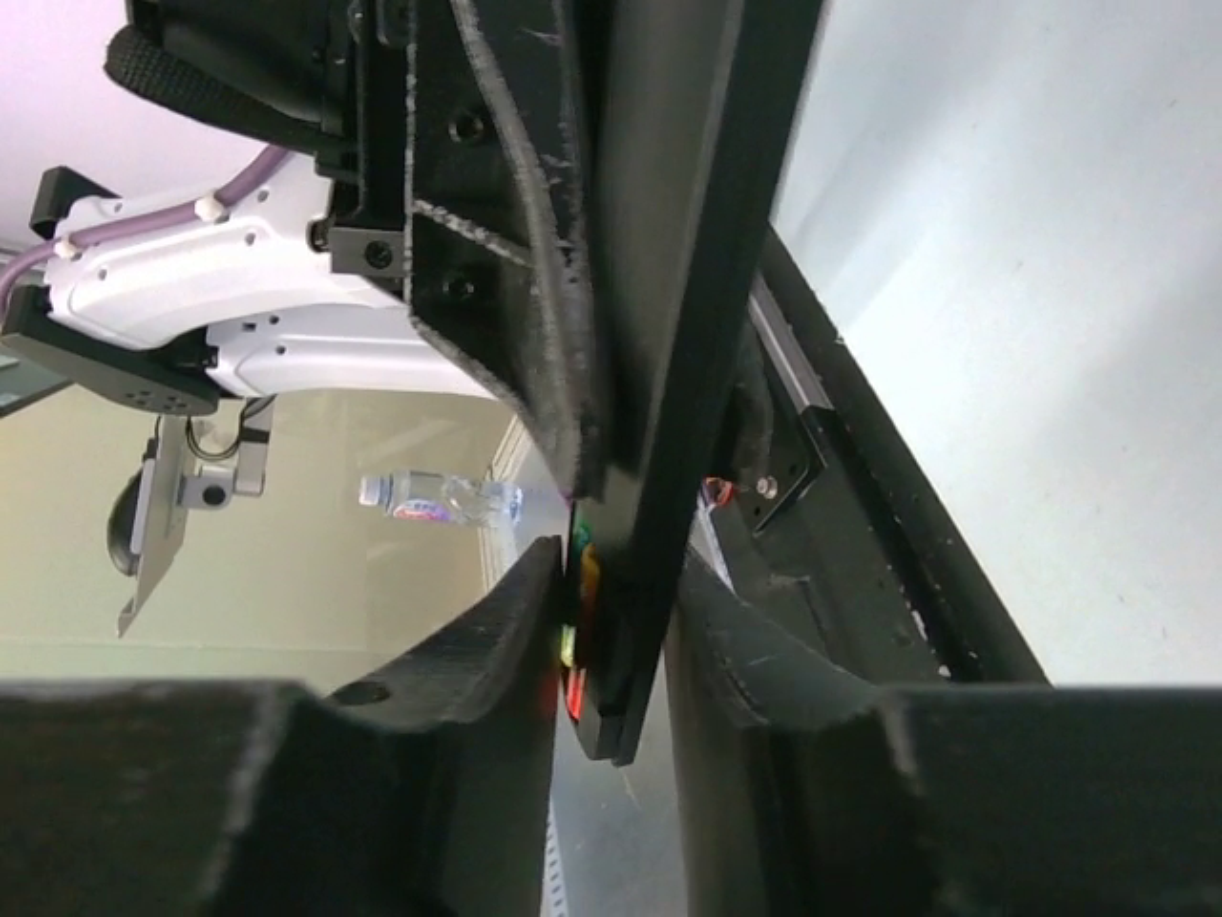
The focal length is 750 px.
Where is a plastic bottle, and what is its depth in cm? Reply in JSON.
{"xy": [409, 495], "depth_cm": 82.7}
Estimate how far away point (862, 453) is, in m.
0.421
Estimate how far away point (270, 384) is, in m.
0.428
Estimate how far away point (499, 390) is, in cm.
12.3
